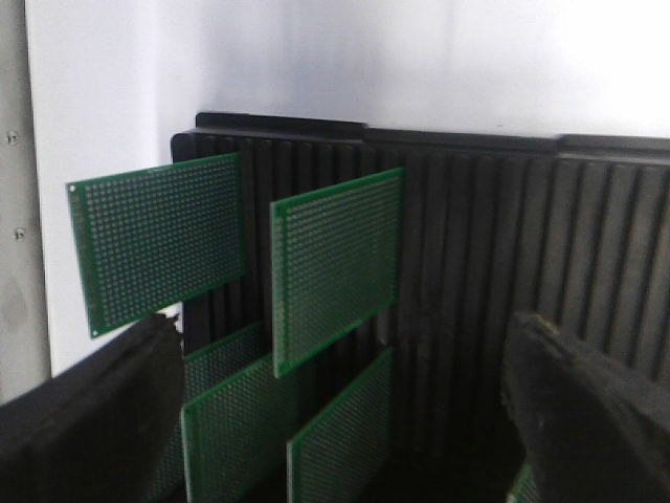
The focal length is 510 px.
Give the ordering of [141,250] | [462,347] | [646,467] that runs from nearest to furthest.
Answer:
[646,467]
[141,250]
[462,347]

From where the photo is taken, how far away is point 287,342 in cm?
17.0

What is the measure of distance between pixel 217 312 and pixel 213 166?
0.256 feet

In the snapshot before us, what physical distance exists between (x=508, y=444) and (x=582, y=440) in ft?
0.532

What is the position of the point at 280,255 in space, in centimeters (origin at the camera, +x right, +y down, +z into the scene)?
(-1.7, 0.8, 16.0)

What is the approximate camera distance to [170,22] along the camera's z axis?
27.1 cm

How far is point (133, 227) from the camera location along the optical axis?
0.196 m

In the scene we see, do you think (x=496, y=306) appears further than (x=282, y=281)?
Yes

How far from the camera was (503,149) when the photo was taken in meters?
0.213

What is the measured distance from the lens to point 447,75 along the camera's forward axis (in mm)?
233

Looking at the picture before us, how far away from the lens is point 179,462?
23.0cm

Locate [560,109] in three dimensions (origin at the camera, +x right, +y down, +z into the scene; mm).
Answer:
(96, -51, 220)

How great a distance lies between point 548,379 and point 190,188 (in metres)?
0.164

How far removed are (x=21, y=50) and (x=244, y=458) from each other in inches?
9.98

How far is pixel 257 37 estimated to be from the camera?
258 millimetres

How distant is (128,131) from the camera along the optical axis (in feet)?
0.953

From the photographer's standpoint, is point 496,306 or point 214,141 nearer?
point 496,306

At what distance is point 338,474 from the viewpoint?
0.209 metres

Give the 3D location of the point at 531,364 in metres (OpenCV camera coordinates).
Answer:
(0.036, 0.025, 0.094)

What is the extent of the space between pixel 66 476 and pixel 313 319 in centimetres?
11.4

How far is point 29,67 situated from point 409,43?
8.77 inches

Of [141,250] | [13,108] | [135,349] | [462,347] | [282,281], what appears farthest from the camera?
[13,108]

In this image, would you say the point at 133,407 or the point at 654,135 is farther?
the point at 654,135
